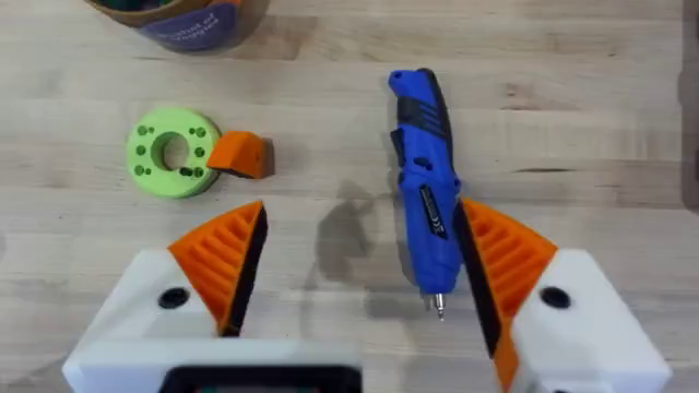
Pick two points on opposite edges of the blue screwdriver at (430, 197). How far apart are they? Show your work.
Physical size ≈ 19.9 cm
Endpoints: (411, 71), (446, 293)
Apparent size = √((446 − 411)² + (293 − 71)²) = 225 px
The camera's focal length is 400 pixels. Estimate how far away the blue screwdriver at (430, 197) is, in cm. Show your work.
Distance from the camera = focal length × physical size / apparent size = 400 × 19.9 / 225 = 35.4 cm
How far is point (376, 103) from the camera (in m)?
0.40
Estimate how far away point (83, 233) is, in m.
0.40
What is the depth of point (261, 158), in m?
0.38
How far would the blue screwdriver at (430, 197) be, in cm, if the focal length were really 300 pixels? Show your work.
Distance from the camera = focal length × physical size / apparent size = 300 × 19.9 / 225 = 26.5 cm
